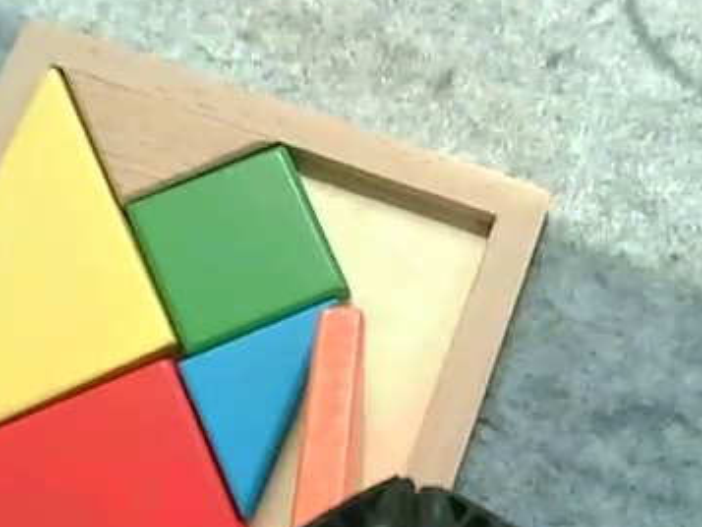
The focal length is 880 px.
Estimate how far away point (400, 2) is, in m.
0.209
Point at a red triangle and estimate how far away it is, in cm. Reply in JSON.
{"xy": [93, 498], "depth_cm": 17.2}
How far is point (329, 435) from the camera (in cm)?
17.6
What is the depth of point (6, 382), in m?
0.175
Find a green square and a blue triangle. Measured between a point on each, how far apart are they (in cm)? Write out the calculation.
Green square: pixel (233, 242), depth: about 18.3 cm
Blue triangle: pixel (246, 384), depth: about 17.8 cm
Gap across the image: about 2.9 cm
Depth gap = 18.3 - 17.8 = 0.5 cm
Straight-line distance = sqrt(gap across the image^2 + depth gap^2) = sqrt(2.9^2 + 0.5^2) = 2.9 cm
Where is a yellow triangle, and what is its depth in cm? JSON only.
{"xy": [46, 305], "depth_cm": 17.9}
